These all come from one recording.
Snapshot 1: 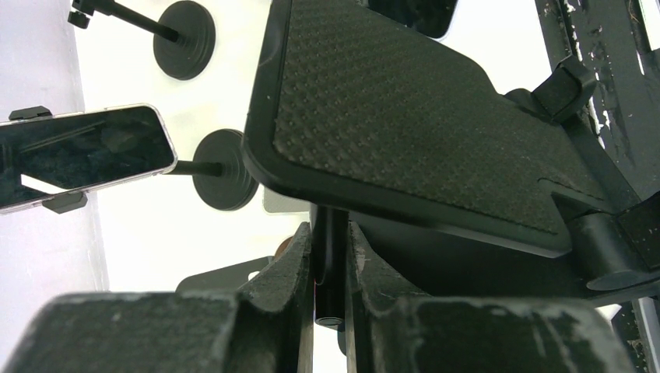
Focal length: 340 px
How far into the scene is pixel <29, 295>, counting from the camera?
Around 19.5 inches

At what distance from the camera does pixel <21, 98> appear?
Around 21.2 inches

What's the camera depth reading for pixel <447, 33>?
Around 13.5 inches

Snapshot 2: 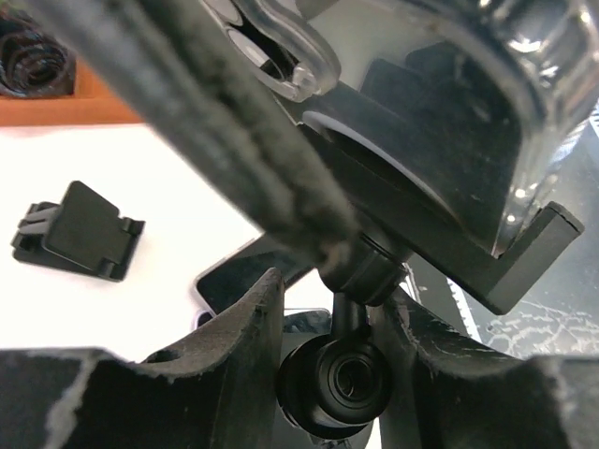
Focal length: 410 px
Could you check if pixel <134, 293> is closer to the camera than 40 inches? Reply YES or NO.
YES

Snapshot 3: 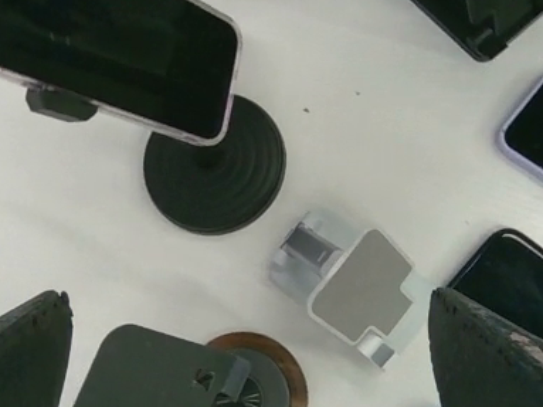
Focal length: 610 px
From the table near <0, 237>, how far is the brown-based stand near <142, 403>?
Around 9.5 inches

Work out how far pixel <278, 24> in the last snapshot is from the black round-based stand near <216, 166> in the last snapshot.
Around 5.1 inches

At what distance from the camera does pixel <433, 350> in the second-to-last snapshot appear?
Around 2.9 inches

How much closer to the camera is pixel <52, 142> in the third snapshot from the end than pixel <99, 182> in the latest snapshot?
8.3 inches

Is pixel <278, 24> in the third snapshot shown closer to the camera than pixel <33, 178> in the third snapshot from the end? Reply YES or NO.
NO

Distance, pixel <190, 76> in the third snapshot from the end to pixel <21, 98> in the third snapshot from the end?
Around 11.8 inches

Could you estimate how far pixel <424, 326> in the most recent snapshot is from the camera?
Around 16.8 inches

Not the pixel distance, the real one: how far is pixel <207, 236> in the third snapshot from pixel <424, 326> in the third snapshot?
Around 6.8 inches

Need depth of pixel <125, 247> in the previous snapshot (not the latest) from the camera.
Around 18.0 inches

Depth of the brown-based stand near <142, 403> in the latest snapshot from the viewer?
Around 13.4 inches

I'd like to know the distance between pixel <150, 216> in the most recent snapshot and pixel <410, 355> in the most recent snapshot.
Around 8.7 inches

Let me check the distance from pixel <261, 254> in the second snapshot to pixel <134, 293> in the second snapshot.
Around 5.6 inches

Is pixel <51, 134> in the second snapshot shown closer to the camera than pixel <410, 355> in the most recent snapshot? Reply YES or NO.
NO

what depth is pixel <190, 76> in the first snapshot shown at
Around 19.1 inches

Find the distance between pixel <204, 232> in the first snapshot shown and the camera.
Around 19.2 inches

